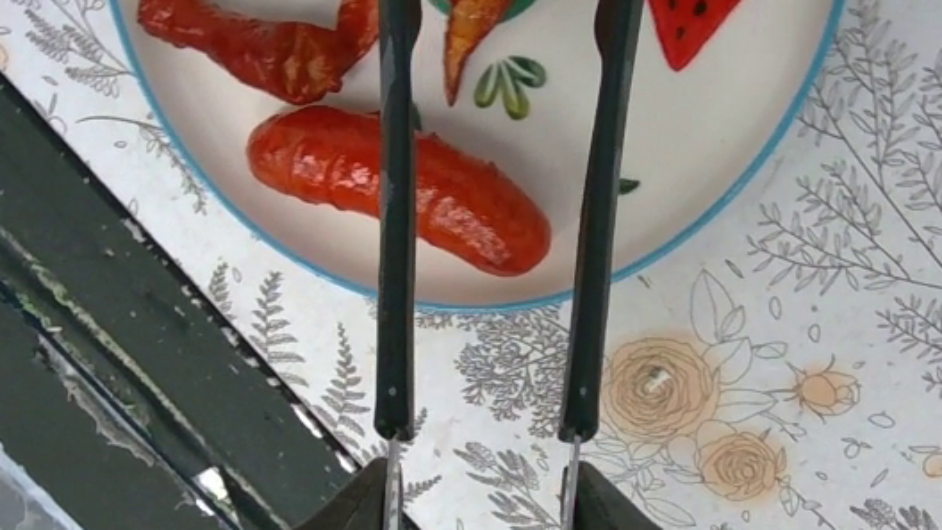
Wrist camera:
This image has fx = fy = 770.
| TCP lateral offset to the white plate at (712, 113) | right: 66 mm |
| sideways move to the glossy red sausage at (313, 149) | left: 48 mm |
